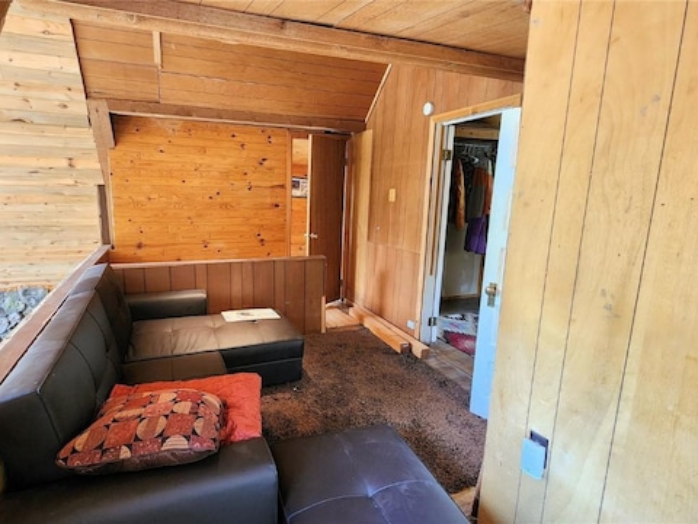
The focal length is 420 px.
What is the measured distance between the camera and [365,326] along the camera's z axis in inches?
165

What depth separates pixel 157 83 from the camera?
3.43 meters

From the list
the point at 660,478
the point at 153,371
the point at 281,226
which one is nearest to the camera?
the point at 660,478

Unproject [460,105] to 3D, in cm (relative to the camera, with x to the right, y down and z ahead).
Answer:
(81, -115, 316)

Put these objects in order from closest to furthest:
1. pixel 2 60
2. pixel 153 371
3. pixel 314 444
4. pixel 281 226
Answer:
pixel 314 444 → pixel 153 371 → pixel 2 60 → pixel 281 226

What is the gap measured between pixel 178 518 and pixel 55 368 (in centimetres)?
61

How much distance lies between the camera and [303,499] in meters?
1.31

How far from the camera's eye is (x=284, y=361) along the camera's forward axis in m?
2.80

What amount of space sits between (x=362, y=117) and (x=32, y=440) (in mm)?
3986

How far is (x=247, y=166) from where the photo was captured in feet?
14.7

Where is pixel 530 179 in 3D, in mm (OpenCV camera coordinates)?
(468, -214, 1126)

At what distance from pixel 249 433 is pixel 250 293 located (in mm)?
2215

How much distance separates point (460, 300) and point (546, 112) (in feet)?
14.7

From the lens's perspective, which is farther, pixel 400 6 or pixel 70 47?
pixel 70 47

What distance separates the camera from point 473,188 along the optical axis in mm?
4454

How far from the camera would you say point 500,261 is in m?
2.48

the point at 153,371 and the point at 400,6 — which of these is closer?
the point at 400,6

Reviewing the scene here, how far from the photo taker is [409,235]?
3758 millimetres

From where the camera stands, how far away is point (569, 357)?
105 cm

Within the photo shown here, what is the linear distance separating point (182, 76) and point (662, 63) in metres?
3.47

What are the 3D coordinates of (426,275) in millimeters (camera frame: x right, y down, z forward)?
(647, 117, 3593)

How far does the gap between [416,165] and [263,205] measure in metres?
1.85

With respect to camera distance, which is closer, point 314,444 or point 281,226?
point 314,444
